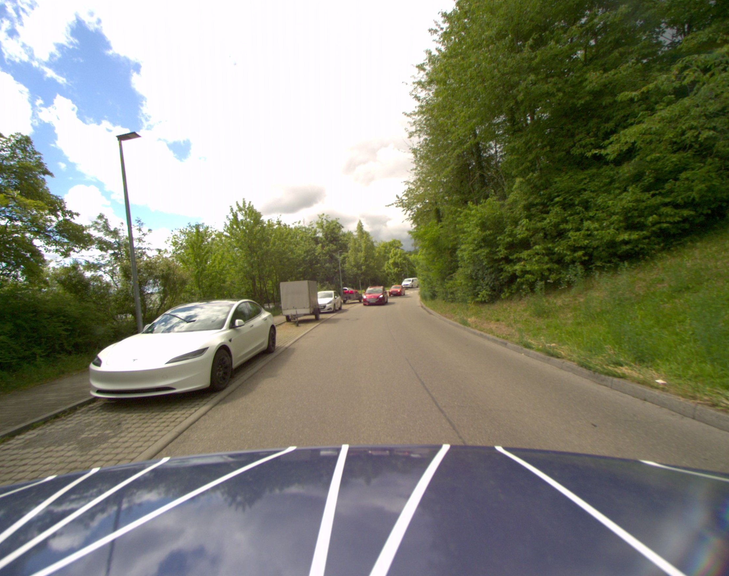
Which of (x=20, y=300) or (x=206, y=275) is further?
(x=206, y=275)

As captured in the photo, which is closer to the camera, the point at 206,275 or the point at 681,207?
the point at 681,207

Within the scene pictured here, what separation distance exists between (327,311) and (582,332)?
1408 cm

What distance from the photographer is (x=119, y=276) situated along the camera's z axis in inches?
349

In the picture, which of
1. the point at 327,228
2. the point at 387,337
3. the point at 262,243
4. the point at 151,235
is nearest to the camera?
the point at 387,337

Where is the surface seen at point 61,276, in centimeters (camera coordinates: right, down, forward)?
(-1045, -39, 959)

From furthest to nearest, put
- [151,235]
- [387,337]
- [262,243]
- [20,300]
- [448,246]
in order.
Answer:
[262,243]
[448,246]
[151,235]
[387,337]
[20,300]

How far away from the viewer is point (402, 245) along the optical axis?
72681 mm

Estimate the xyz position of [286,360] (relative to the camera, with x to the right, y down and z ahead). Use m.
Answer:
(-1.98, 1.81, 7.28)

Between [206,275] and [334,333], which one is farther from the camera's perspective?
[206,275]

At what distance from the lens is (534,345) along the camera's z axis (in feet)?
23.0

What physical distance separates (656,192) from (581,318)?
3.63 metres

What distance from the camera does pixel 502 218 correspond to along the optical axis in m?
10.1

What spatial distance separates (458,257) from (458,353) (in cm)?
903

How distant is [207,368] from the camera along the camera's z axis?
165 inches

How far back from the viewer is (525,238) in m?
9.14

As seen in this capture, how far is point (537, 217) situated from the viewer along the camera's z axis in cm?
947

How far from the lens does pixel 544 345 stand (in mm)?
6774

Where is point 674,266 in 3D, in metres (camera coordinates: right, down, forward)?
(6.87, -0.47, 7.17)

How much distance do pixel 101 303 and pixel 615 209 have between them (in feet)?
45.8

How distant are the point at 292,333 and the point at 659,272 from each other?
34.7 feet

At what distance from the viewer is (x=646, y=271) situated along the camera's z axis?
293 inches

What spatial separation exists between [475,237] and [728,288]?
18.3 ft
